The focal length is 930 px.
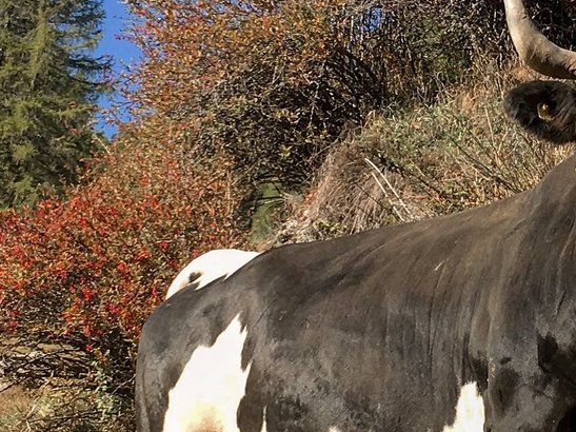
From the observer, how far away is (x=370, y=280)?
403 centimetres

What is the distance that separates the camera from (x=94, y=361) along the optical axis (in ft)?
28.4

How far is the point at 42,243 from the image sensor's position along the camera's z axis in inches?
347

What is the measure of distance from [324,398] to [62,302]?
17.5 feet

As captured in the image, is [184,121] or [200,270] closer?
[200,270]

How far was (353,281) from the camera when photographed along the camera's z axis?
13.5 ft

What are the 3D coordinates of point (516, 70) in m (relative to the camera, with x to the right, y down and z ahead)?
(2.75, -1.76, 11.28)

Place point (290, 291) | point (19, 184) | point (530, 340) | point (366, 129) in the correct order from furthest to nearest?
point (19, 184)
point (366, 129)
point (290, 291)
point (530, 340)

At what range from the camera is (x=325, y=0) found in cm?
1308

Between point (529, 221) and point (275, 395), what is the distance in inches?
50.8

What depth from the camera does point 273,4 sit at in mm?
13603

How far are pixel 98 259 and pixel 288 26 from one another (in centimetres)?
536

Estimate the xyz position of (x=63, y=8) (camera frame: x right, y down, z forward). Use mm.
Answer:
(-8093, -7467, 33283)

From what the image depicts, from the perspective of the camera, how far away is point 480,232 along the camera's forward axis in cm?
386

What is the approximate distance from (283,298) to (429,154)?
17.5 ft

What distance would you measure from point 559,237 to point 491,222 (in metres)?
0.50

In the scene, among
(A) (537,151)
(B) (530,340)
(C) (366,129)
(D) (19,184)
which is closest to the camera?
(B) (530,340)

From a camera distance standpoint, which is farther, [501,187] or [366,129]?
[366,129]

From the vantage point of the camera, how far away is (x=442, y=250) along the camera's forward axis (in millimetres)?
3920

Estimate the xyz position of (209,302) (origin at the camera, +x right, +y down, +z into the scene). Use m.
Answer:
(-0.40, 0.43, 4.67)

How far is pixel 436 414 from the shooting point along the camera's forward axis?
3.51 metres

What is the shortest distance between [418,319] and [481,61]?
8.77 m
